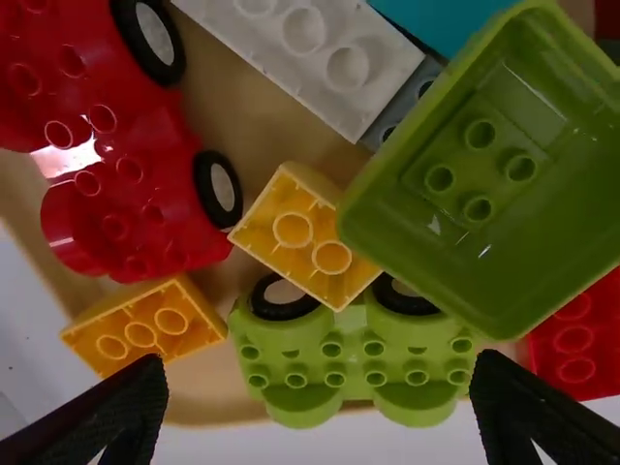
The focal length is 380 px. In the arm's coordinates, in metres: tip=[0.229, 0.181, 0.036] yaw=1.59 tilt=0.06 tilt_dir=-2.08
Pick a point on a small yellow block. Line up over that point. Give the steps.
Small yellow block: pixel (293, 232)
Spot straight below the gripper: (325, 291)
Offset right in the picture ≈ -0.012 m
Offset up in the picture ≈ 0.019 m
Picture right, in the arm's axes = (cos(yaw), sin(yaw)) = (cos(1.59), sin(1.59)) = (-0.019, 1.000)
Picture up, in the arm's axes = (-sin(yaw), cos(yaw)) = (-1.000, -0.019)
Move = offset right × picture right + offset up × picture up = -0.012 × (-0.019, 1.000) + 0.019 × (-1.000, -0.019) = (-0.019, -0.012) m
New position = tip + move = (0.229, 0.181) + (-0.019, -0.012) = (0.210, 0.169) m
Length of the move = √((-0.019)² + (-0.012)²) = 0.022 m
Already lined up (within 0.02 m)? 0.022 ≥ 0.02, so no
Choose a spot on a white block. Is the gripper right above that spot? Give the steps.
White block: pixel (301, 48)
Spot straight below the gripper: (325, 291)
Offset right in the picture ≈ -0.008 m
Offset up in the picture ≈ 0.075 m
Picture right, in the arm's axes = (cos(yaw), sin(yaw)) = (cos(1.59), sin(1.59)) = (-0.019, 1.000)
Picture up, in the arm's axes = (-sin(yaw), cos(yaw)) = (-1.000, -0.019)
Move = offset right × picture right + offset up × picture up = -0.008 × (-0.019, 1.000) + 0.075 × (-1.000, -0.019) = (-0.075, -0.009) m
New position = tip + move = (0.229, 0.181) + (-0.075, -0.009) = (0.154, 0.172) m
Length of the move = √((-0.075)² + (-0.009)²) = 0.076 m
Lined up (within 0.02 m)? 0.076 ≥ 0.02, so no
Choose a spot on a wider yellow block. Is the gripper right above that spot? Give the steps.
Wider yellow block: pixel (148, 327)
Spot straight below the gripper: (325, 291)
Offset right in the picture ≈ -0.069 m
Offset up in the picture ≈ -0.023 m
Picture right, in the arm's axes = (cos(yaw), sin(yaw)) = (cos(1.59), sin(1.59)) = (-0.019, 1.000)
Picture up, in the arm's axes = (-sin(yaw), cos(yaw)) = (-1.000, -0.019)
Move = offset right × picture right + offset up × picture up = -0.069 × (-0.019, 1.000) + (-0.023) × (-1.000, -0.019) = (0.024, -0.069) m
New position = tip + move = (0.229, 0.181) + (0.024, -0.069) = (0.253, 0.112) m
Length of the move = √(0.024² + (-0.069)²) = 0.073 m
Lined up (within 0.02 m)? 0.073 ≥ 0.02, so no
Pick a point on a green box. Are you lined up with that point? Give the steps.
Green box: pixel (465, 242)
Spot straight below the gripper: (325, 291)
Offset right in the picture ≈ 0.040 m
Offset up in the picture ≈ 0.023 m
Picture right, in the arm's axes = (cos(yaw), sin(yaw)) = (cos(1.59), sin(1.59)) = (-0.019, 1.000)
Picture up, in the arm's axes = (-sin(yaw), cos(yaw)) = (-1.000, -0.019)
Move = offset right × picture right + offset up × picture up = 0.040 × (-0.019, 1.000) + 0.023 × (-1.000, -0.019) = (-0.024, 0.040) m
New position = tip + move = (0.229, 0.181) + (-0.024, 0.040) = (0.205, 0.221) m
Length of the move = √((-0.024)² + 0.040²) = 0.047 m
Lined up (within 0.02 m)? 0.047 ≥ 0.02, so no
